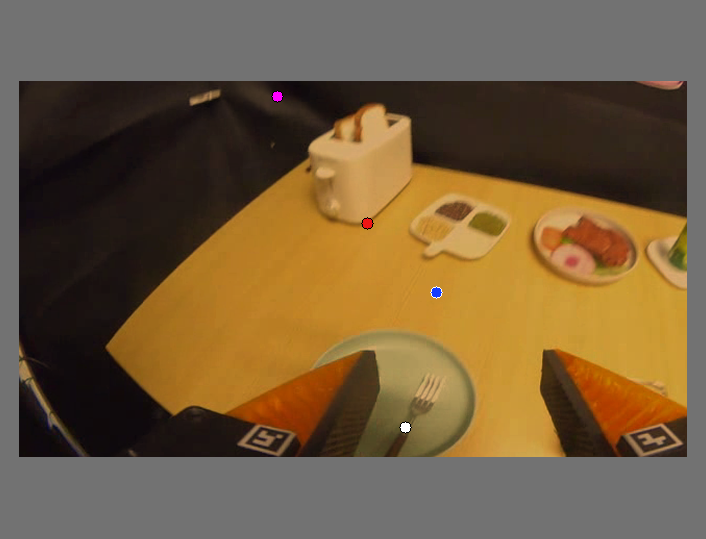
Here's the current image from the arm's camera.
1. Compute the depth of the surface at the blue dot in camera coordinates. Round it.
From the lens, the surface at the blue dot is about 51 cm away.
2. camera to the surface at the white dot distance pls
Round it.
The picture puts the surface at the white dot at a depth of 36 cm.
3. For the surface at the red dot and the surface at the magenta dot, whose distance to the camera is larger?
Between the surface at the red dot and the surface at the magenta dot, the more distant from the lens is the surface at the magenta dot.
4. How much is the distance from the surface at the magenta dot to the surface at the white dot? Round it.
Taking depth into account, the surface at the magenta dot and the surface at the white dot are 97 cm apart.
